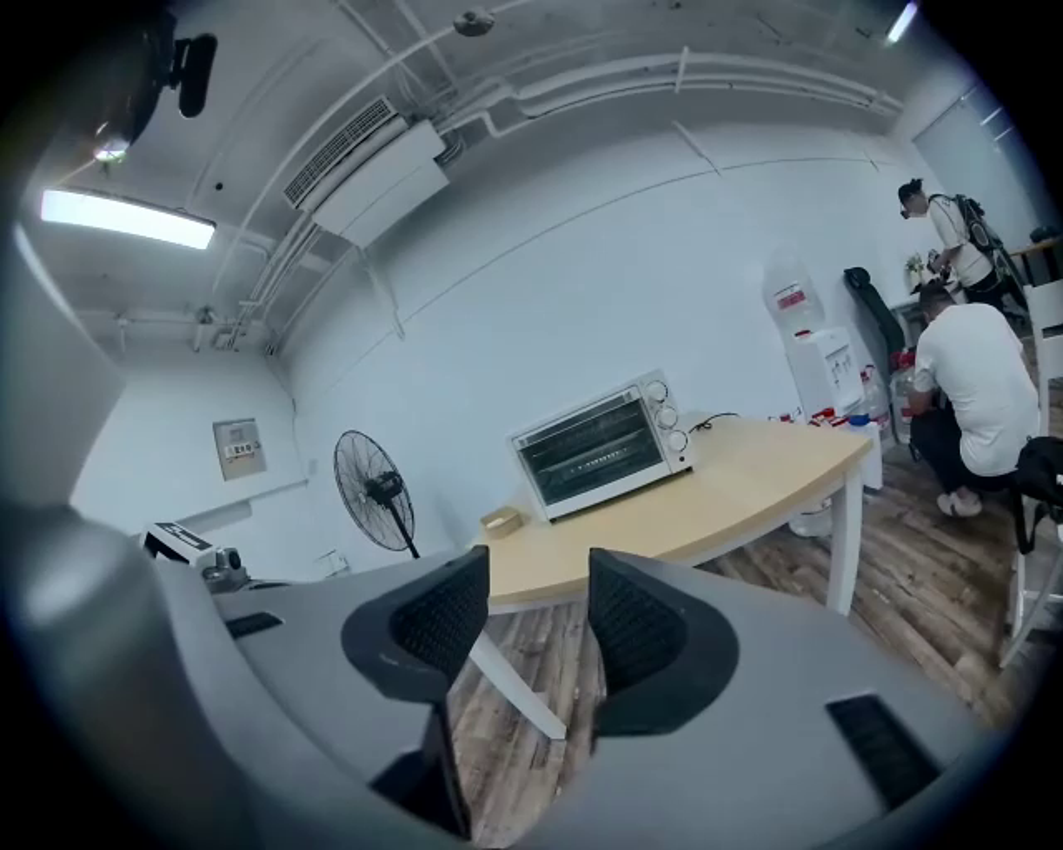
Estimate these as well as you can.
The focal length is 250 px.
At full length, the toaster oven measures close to 0.398 meters.
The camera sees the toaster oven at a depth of 0.617 meters.
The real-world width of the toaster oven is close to 0.242 meters.
